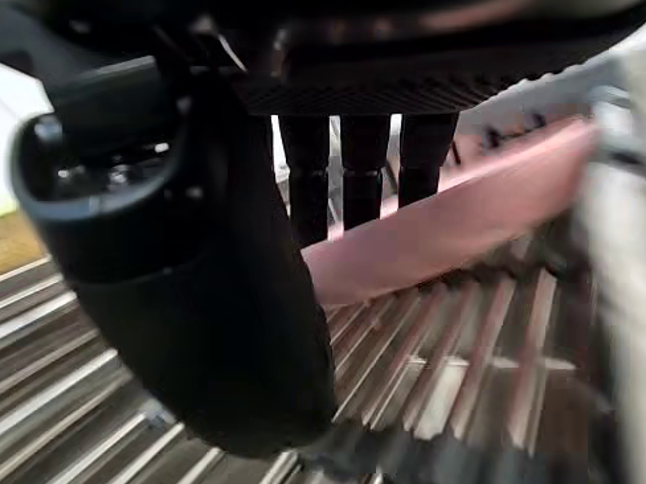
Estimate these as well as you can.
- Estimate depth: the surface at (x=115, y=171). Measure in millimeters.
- Somewhere near 49 mm.
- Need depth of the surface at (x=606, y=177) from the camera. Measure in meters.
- Roughly 0.081 m from the viewpoint.
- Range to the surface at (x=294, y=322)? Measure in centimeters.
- Roughly 6.6 cm.
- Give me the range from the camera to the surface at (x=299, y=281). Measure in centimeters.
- That's 6.6 cm.
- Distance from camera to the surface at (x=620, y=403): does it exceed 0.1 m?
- no
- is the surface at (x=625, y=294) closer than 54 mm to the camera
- no
